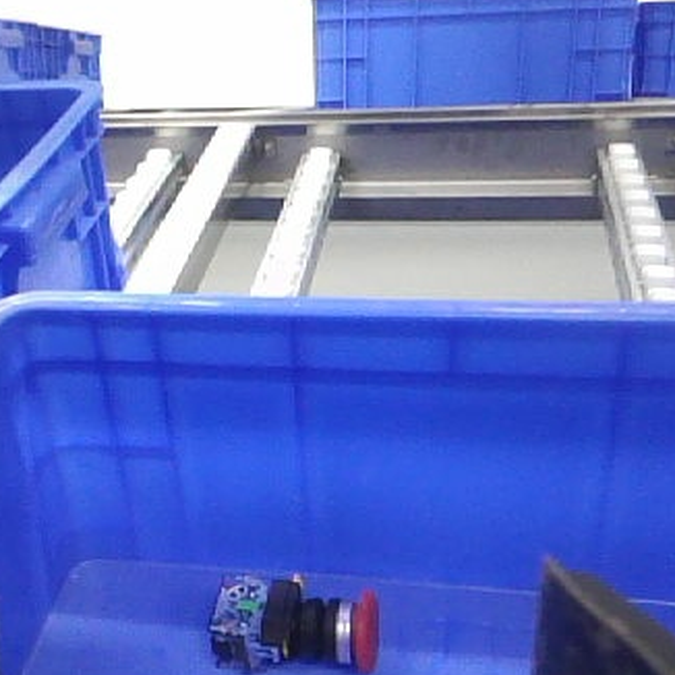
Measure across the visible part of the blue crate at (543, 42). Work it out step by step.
Actual span ≈ 41.9 cm
Opposite edges: (315, 52), (632, 41)
Span in the image = √((632 - 315)² + (52 - 41)²) = 317 px
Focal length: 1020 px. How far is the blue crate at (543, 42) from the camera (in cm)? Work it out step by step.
Depth = focal length · actual span / span in the image = 1020 · 41.9 / 317 = 134.8 cm
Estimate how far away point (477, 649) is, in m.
0.48
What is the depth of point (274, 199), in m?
1.10
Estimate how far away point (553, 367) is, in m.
0.44
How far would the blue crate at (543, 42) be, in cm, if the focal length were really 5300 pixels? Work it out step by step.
Depth = focal length · actual span / span in the image = 5300 · 41.9 / 317 = 700.5 cm
